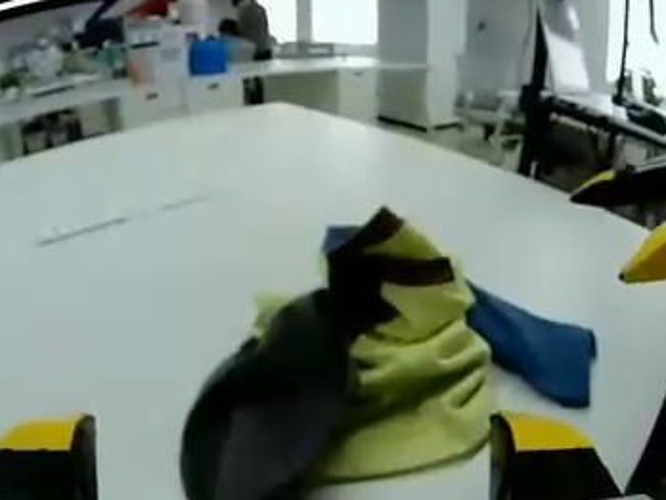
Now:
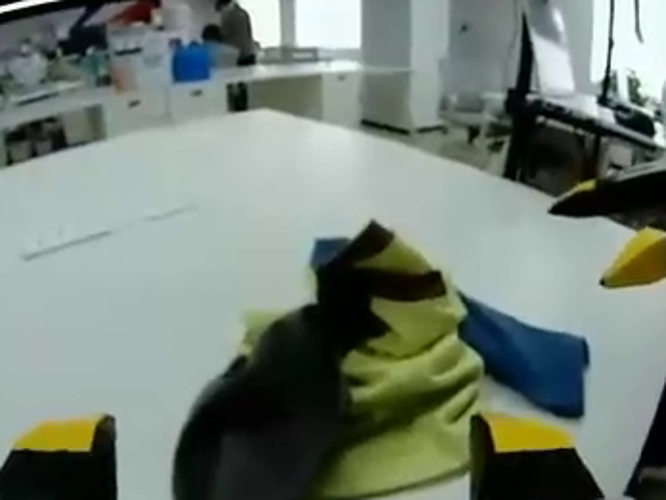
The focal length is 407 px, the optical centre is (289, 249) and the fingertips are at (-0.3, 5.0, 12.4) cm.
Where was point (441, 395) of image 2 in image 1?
[448, 380]
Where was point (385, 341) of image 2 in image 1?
[394, 327]
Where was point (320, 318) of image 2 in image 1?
[330, 303]
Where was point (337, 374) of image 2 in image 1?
[345, 357]
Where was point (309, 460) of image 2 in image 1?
[315, 440]
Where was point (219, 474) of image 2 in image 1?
[226, 450]
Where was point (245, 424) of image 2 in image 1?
[255, 402]
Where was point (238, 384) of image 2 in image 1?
[249, 364]
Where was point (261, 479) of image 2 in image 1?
[268, 457]
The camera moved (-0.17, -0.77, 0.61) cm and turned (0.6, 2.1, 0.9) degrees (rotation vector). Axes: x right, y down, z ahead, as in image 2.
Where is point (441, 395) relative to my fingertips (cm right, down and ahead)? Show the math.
Match in image 1: (448, 380)
Lens distortion: too large to triangulate
Depth ≈ 23.2 cm
Right of the camera ≈ 9.6 cm
Down from the camera ≈ 9.2 cm
Offset = (right, down, depth) - fingertips = (9.6, 9.2, 23.2) - (-0.3, 5.0, 12.4) = (9.9, 4.2, 10.8) cm
If I closed now, would that point be between the fingertips? no
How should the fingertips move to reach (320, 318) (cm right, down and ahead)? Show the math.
Match in image 1: (330, 303)
Lens distortion: too large to triangulate
Depth ≈ 28.5 cm
Right of the camera = (x - centre x) * depth / focal length = (320 - 289) * 28.5 / 407 = 2.2 cm
Down from the camera = (y - centre y) * depth / focal length = (318 - 249) * 28.5 / 407 = 4.8 cm
Offset = (right, down, depth) - fingertips = (2.2, 4.8, 28.5) - (-0.3, 5.0, 12.4) = (2.5, -0.2, 16.1) cm
If I closed now, would that point be between the fingertips? no
